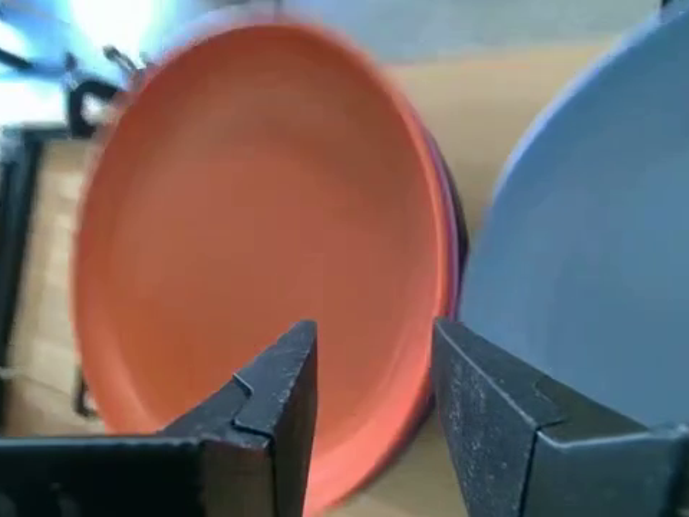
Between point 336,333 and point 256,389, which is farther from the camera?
point 336,333

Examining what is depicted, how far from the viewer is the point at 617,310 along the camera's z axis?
0.145m

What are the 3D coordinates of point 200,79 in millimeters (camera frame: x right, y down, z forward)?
(-66, -81, 208)

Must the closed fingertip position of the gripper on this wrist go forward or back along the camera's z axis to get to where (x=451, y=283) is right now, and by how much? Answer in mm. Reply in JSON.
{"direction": "forward", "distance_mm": 27}

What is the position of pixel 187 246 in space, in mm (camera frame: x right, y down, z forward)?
(-79, -6, 231)

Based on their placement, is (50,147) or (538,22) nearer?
(50,147)

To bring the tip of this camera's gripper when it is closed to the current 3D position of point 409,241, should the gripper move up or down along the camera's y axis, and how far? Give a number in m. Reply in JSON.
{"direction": "up", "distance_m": 0.025}

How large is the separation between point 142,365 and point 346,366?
116 mm

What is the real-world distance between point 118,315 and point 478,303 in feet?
0.610

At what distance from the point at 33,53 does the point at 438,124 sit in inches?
109.97

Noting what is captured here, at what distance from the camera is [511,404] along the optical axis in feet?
0.218

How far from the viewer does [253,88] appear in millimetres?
201

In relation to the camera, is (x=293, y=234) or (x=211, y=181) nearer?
(x=293, y=234)

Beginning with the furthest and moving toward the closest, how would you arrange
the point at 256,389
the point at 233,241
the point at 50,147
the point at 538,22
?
the point at 538,22 → the point at 50,147 → the point at 233,241 → the point at 256,389

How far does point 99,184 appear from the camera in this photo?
0.760 feet

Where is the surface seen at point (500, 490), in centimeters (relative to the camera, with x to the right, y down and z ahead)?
(2.4, 3.5, 7.1)

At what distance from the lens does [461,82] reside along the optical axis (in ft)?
0.659

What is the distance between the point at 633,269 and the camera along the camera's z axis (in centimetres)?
14.5

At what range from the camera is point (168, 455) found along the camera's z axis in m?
0.033

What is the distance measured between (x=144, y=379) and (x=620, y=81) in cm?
22.9

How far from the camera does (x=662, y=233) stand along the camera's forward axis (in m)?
0.143

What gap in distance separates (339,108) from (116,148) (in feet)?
0.400

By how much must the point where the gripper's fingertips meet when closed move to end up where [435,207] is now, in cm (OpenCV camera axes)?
(1.9, -3.4, 2.8)

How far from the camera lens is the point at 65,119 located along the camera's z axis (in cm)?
53.7

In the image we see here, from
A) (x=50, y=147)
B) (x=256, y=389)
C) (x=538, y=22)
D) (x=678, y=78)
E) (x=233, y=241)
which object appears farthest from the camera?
(x=538, y=22)

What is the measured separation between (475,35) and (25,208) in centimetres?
112.3

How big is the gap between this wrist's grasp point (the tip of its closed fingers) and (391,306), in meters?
0.061
